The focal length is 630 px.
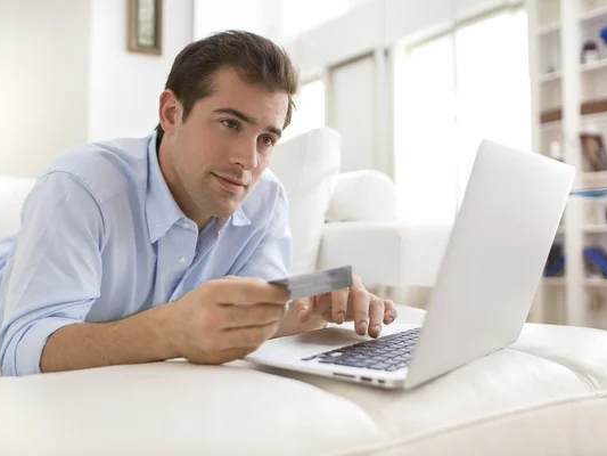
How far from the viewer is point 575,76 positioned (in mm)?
4347

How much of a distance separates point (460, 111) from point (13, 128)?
2.99 m

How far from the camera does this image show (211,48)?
1.19 meters

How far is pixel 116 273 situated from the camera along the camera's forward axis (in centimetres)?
109

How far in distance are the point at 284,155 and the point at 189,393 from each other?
151cm

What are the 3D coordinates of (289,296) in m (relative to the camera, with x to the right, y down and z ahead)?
(-0.01, 0.07, 0.63)

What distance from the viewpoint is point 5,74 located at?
11.2 feet

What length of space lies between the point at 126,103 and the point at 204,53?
2663mm

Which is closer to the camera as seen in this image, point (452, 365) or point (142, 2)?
point (452, 365)

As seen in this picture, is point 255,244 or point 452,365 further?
point 255,244

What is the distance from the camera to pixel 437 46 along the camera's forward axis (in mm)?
4792

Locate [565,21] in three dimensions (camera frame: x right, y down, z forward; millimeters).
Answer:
(1794, -1416, 4342)

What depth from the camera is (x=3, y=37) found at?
343 centimetres

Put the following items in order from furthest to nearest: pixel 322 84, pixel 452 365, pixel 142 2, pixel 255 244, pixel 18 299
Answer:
1. pixel 322 84
2. pixel 142 2
3. pixel 255 244
4. pixel 18 299
5. pixel 452 365

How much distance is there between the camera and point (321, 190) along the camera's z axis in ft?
6.70

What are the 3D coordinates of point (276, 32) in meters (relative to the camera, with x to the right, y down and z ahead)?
(-0.21, -1.51, 4.89)

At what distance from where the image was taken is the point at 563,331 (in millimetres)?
1066

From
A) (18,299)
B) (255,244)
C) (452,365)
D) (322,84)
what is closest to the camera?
(452,365)

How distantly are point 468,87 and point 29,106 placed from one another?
298 centimetres

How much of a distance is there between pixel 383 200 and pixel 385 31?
10.2 feet

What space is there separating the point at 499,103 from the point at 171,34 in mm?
2350

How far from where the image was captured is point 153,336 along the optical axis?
29.8 inches

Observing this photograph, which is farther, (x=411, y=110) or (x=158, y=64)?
(x=411, y=110)
